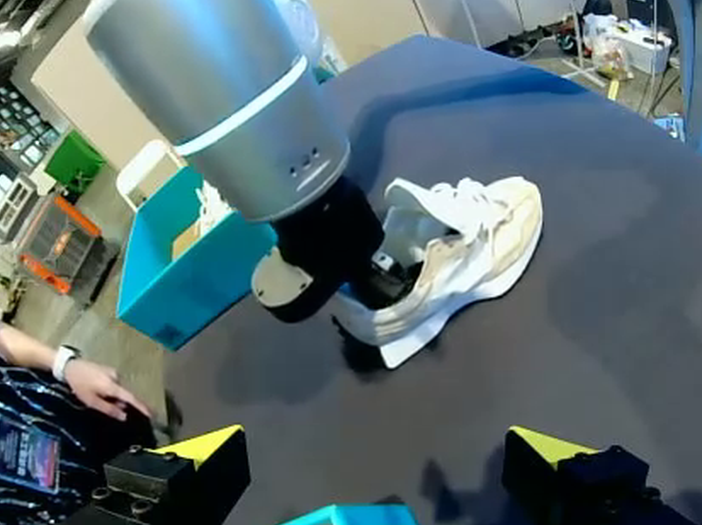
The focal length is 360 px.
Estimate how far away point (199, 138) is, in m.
0.161
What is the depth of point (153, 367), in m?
1.900
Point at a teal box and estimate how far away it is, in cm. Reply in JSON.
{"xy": [170, 298], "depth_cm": 51.7}
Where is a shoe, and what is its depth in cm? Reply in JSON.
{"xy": [473, 233], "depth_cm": 33.9}
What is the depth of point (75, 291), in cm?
274.6
